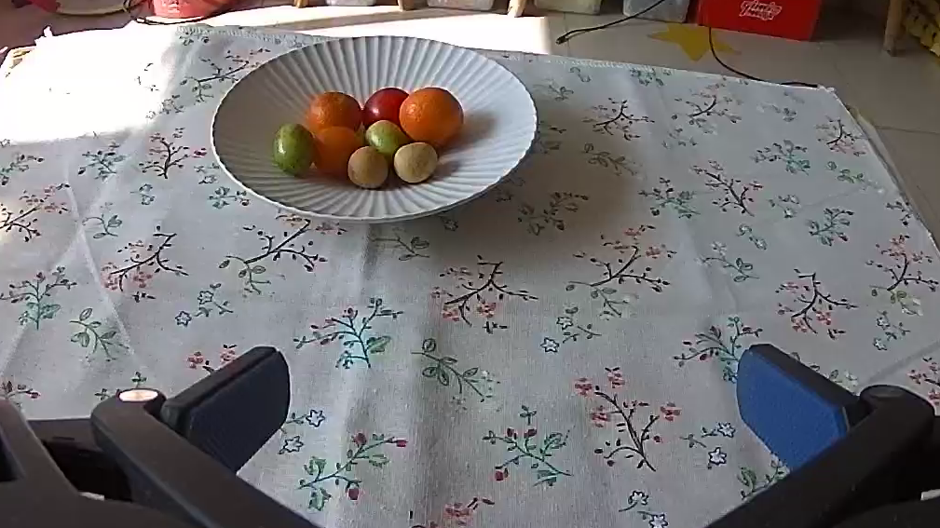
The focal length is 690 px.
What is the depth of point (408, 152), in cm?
42.3
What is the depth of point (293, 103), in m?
0.473
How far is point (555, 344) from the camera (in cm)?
36.0
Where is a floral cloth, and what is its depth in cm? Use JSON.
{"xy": [426, 322], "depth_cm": 35.9}
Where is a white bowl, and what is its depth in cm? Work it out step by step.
Pixel: (500, 155)
Edges: (211, 130), (536, 130)
Apparent span = 536 − 211 = 325 px
Real span ≈ 20.9 cm
Depth = focal length × real span / apparent span = 690 × 20.9 / 325 = 44.4 cm
